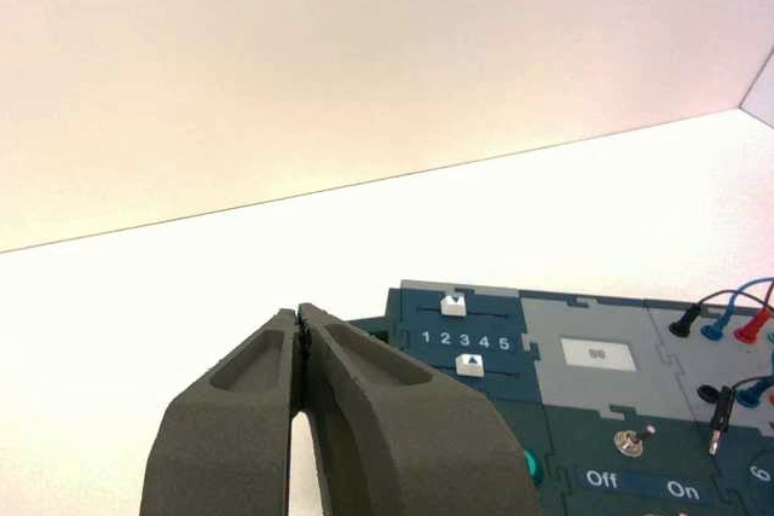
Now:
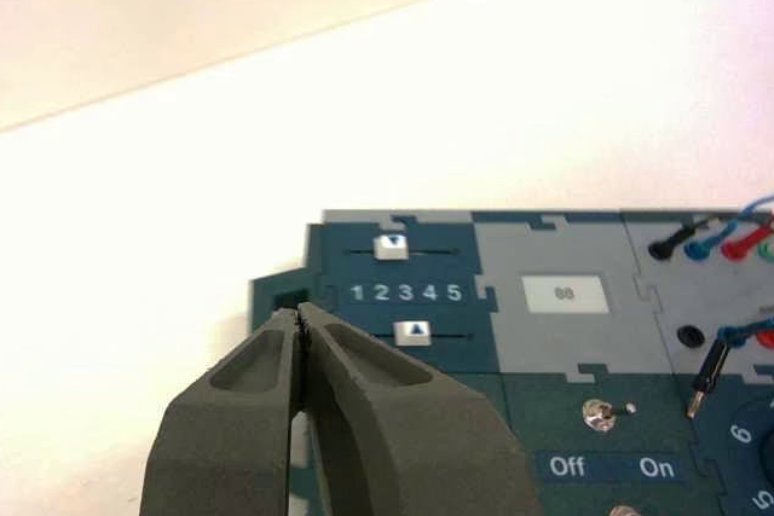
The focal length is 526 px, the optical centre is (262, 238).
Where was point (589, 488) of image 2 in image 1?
[621, 498]
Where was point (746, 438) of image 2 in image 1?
[765, 477]
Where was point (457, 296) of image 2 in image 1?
[506, 346]
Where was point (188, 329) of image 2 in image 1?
hidden
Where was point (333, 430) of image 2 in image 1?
on the gripper
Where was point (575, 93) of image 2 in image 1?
[611, 224]
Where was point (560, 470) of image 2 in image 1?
[595, 481]
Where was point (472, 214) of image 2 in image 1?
[519, 292]
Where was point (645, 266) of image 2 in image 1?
[666, 340]
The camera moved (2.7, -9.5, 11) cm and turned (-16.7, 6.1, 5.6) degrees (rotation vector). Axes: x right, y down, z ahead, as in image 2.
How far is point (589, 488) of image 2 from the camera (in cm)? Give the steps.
Same point in image 1: (621, 498)
Lens distortion: small
Without the rotation = (621, 498) rotated by (16.7, -6.1, -5.6) degrees = (533, 290)
Parallax in y = 290 - 488 = -198 px
Pixels from centre = 290 - 238 = 52 px
Depth = (focal length · move down - pixels from centre · move ahead) / parallax = (526 · (-9.5) - 52 · 11) / (-198) = (-4997 - 572) / (-198) = -5569 / (-198) = 28.1 cm
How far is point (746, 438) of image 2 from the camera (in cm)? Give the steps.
Same point in image 1: (765, 477)
Lens distortion: small
Without the rotation = (765, 477) rotated by (16.7, -6.1, -5.6) degrees = (650, 258)
Parallax in y = 258 - 438 = -180 px
Pixels from centre = 258 - 238 = 20 px
Depth = (focal length · move down - pixels from centre · move ahead) / parallax = (526 · (-9.5) - 20 · 11) / (-180) = (-4997 - 220) / (-180) = -5217 / (-180) = 29.0 cm
